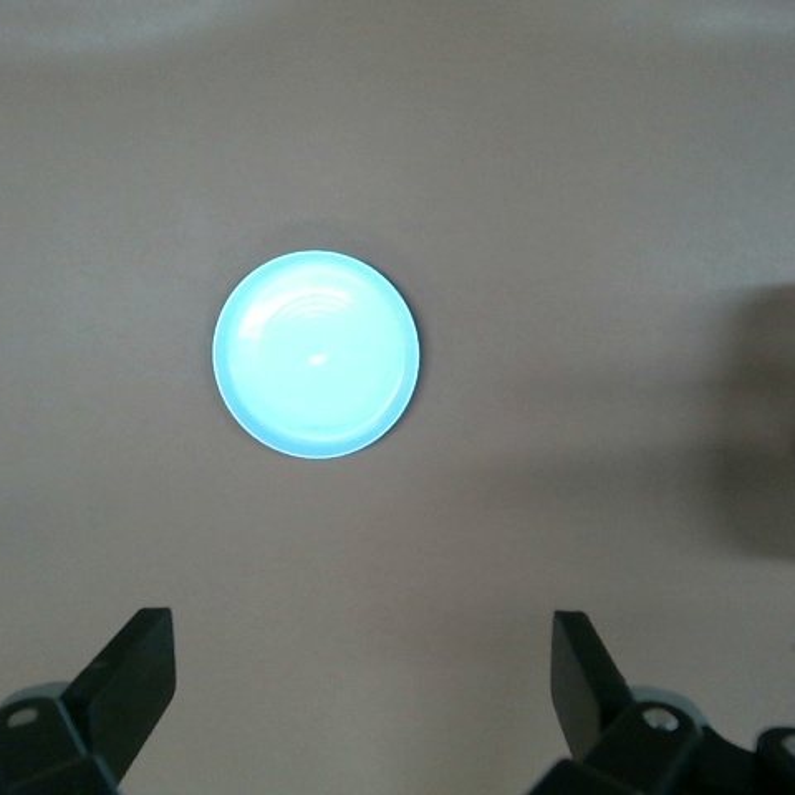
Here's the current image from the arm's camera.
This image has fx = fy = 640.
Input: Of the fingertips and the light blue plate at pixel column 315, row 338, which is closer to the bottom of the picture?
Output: the fingertips
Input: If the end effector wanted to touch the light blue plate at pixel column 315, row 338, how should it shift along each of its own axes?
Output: 70 millimeters left / 85 millimeters up / 429 millimeters forward
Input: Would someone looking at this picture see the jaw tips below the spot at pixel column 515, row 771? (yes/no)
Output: no
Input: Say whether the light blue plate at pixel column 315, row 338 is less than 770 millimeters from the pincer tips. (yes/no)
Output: yes
